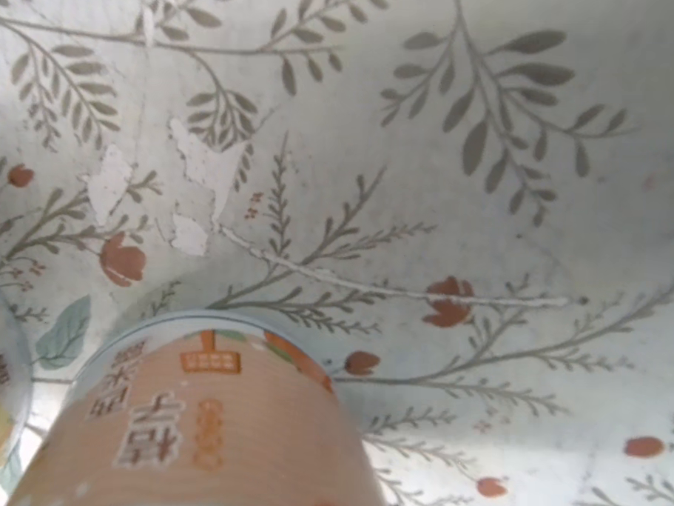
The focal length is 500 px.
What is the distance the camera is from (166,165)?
0.115 meters

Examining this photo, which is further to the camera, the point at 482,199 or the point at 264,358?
the point at 482,199

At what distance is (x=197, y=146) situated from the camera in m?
0.115

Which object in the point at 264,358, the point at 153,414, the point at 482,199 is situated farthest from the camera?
the point at 482,199

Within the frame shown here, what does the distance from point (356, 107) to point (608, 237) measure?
0.210ft

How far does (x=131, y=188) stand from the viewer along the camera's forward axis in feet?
0.375

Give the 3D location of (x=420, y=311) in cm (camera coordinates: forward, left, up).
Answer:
(13.3, -1.8, -1.4)

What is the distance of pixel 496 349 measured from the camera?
138 mm

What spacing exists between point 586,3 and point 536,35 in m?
0.010

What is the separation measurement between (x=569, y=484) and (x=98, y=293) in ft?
0.428

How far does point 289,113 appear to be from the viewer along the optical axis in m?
0.117

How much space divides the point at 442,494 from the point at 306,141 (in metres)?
0.095

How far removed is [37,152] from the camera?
0.109 m

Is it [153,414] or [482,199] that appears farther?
[482,199]

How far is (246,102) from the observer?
0.115 metres

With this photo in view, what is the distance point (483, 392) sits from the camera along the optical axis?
0.460ft

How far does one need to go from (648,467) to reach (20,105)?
0.178 metres

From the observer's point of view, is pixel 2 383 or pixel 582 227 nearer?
pixel 2 383

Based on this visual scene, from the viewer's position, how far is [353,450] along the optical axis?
0.303 ft

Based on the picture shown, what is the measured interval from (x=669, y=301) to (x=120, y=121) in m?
0.134

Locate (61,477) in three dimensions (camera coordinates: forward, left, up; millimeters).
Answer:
(61, 37, -29)

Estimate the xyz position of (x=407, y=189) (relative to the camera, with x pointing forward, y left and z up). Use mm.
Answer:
(126, -14, 14)

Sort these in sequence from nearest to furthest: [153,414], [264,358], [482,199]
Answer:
[153,414]
[264,358]
[482,199]
